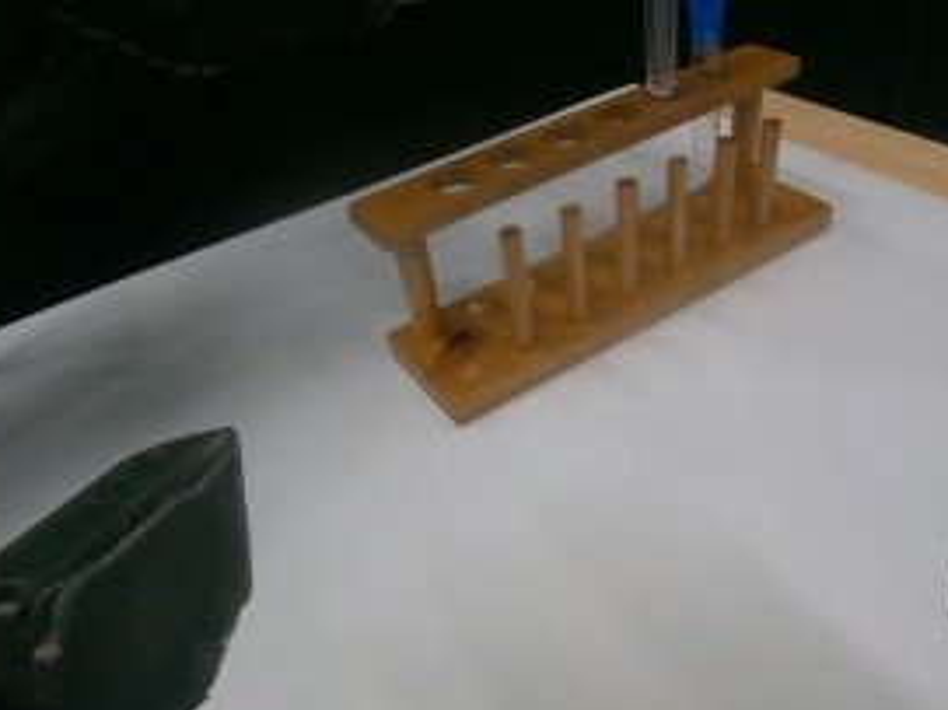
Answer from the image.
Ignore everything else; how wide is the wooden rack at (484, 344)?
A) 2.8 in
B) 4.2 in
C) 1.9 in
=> B
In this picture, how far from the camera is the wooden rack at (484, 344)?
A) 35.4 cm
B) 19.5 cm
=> A
